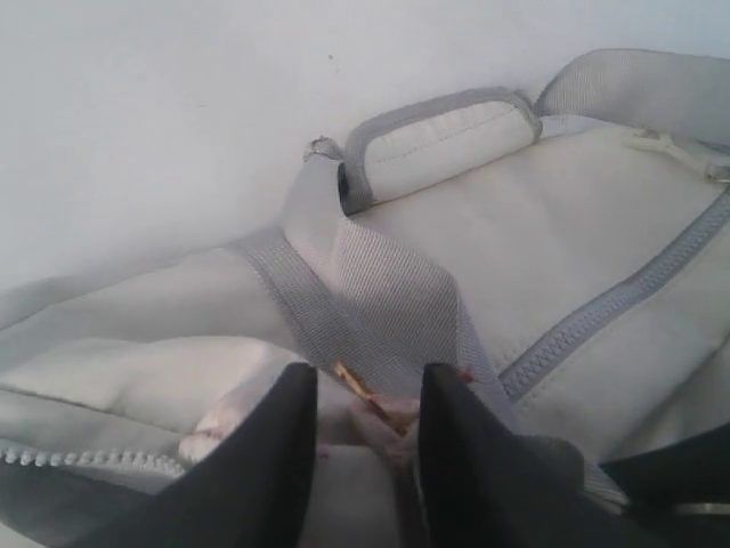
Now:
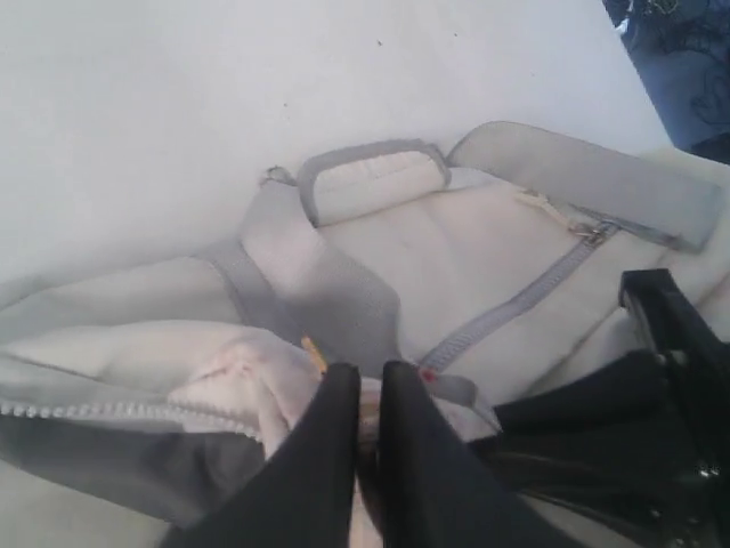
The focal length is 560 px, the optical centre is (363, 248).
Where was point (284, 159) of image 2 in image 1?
[333, 129]
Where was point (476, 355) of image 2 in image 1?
[588, 355]
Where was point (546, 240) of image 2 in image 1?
[676, 194]
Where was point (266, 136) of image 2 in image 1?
[310, 104]
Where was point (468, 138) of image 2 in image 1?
[560, 76]
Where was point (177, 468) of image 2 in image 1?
hidden
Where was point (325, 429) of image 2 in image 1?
on the gripper
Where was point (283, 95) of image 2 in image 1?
[328, 53]
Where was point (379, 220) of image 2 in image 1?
[452, 191]
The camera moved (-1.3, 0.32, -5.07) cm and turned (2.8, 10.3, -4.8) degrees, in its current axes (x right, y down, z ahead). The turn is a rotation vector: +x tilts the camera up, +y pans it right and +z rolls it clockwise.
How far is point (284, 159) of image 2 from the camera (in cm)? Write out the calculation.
Same point in image 1: (333, 129)
Lens distortion: small
Without the rotation = (333, 129) rotated by (-2.8, -10.3, 4.8) degrees = (240, 148)
Disparity in x = 240 − 284 = -44 px
Pixels from centre = 240 − 363 = -123 px
Depth = (focal length × move right − pixels from centre × move ahead) ÷ disparity = (560 × (-1.3) − (-123) × (-5.07)) ÷ (-44) = (-728 − 623.61) ÷ (-44) = -1351.61 ÷ (-44) = 30.7 cm
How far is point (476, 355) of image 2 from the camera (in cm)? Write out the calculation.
Same point in image 1: (588, 355)
Lens distortion: small
Without the rotation = (588, 355) rotated by (-2.8, -10.3, 4.8) degrees = (469, 391)
Disparity in y = 391 − 355 = 36 px
Pixels from centre = 391 − 248 = 143 px
Depth = (focal length × move down − pixels from centre × move ahead) ÷ disparity = (560 × 0.32 − 143 × (-5.07)) ÷ 36 = (179.2 − (-725.01)) ÷ 36 = 904.21 ÷ 36 = 25.1 cm
